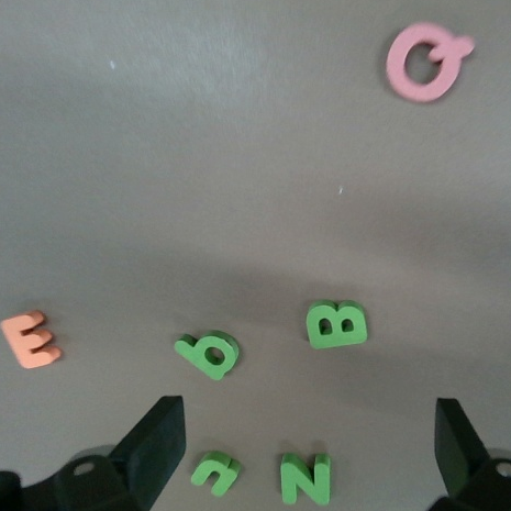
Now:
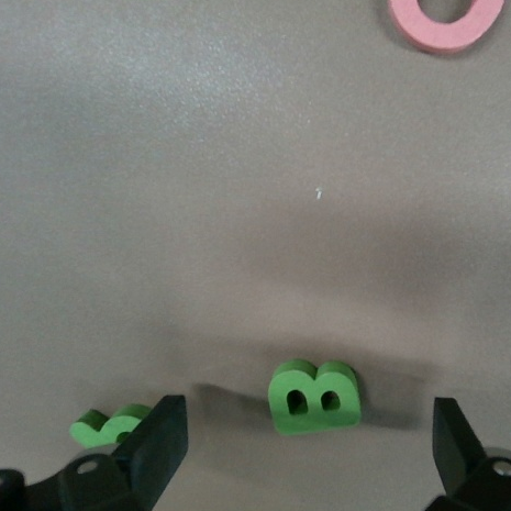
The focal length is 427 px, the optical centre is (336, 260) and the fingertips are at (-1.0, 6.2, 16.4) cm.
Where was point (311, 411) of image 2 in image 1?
[334, 332]
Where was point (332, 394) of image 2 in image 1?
[348, 320]
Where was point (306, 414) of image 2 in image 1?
[331, 334]
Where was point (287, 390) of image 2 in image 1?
[319, 318]
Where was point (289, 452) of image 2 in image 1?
[319, 359]
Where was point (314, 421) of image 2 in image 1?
[336, 339]
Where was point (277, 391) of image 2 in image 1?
[312, 319]
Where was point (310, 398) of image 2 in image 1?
[334, 323]
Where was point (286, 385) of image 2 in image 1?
[318, 315]
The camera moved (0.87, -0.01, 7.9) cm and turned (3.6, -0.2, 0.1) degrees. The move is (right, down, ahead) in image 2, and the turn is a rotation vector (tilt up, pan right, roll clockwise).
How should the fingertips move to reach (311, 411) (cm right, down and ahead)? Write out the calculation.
Match in image 1: (334, 332)
Lens distortion: small
Corrected for the turn = (334, 332) rotated by (-3.6, 0.2, -0.1) degrees = (336, 360)
Parallax in y = 360 − 411 = -51 px
Pixels from centre = 360 − 260 = 100 px
Depth = (focal length × move down − pixels from centre × move ahead) ÷ parallax = (427 × (-0.01) − 100 × 7.9) ÷ (-51) = (-4.27 − 790) ÷ (-51) = -794.27 ÷ (-51) = 15.6 cm
Right of the camera = (x − centre x) × depth ÷ focal length = (311 − 336) × 15.6 ÷ 427 = -0.9 cm
Down from the camera = (y − centre y) × depth ÷ focal length = (411 − 260) × 15.6 ÷ 427 = 5.5 cm
Offset = (right, down, depth) − fingertips = (-0.9, 5.5, 15.6) − (-1.0, 6.2, 16.4) = (0.1, -0.7, -0.8) cm
Would the fingertips close on that exact spot? yes
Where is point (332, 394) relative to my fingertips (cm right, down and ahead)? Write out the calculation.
Match in image 1: (348, 320)
Lens distortion: small
Corrected for the turn = (348, 320) rotated by (-3.6, 0.2, -0.1) degrees = (350, 348)
Parallax in y = 348 − 394 = -46 px
Pixels from centre = 348 − 260 = 88 px
Depth = (focal length × move down − pixels from centre × move ahead) ÷ parallax = (427 × (-0.01) − 88 × 7.9) ÷ (-46) = (-4.27 − 695.2) ÷ (-46) = -699.47 ÷ (-46) = 15.2 cm
Right of the camera = (x − centre x) × depth ÷ focal length = (332 − 336) × 15.2 ÷ 427 = -0.1 cm
Down from the camera = (y − centre y) × depth ÷ focal length = (394 − 260) × 15.2 ÷ 427 = 4.8 cm
Offset = (right, down, depth) − fingertips = (-0.1, 4.8, 15.2) − (-1.0, 6.2, 16.4) = (0.9, -1.4, -1.2) cm
Would the fingertips close on that exact spot? maybe
